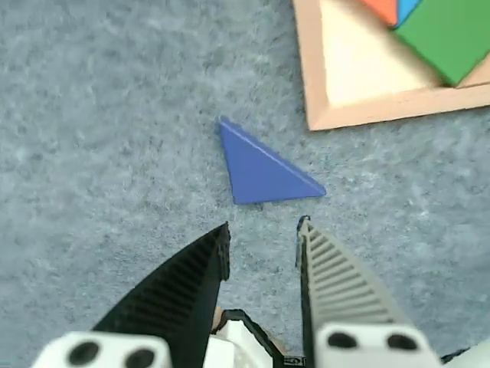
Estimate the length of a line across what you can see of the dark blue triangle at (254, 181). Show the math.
Real size ≈ 3.3 cm
Edges: (239, 204), (275, 153)
Apparent size = √((275 − 239)² + (204 − 153)²) = 62 px
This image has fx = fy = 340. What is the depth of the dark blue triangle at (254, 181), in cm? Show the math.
Depth = focal length × real size ÷ apparent size = 340 × 3.3 ÷ 62 = 18.1 cm
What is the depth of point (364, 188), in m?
0.18
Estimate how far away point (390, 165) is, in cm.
17.4
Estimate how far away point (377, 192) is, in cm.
18.2
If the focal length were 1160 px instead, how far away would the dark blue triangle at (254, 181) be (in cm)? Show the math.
Depth = focal length × real size ÷ apparent size = 1160 × 3.3 ÷ 62 = 61.7 cm
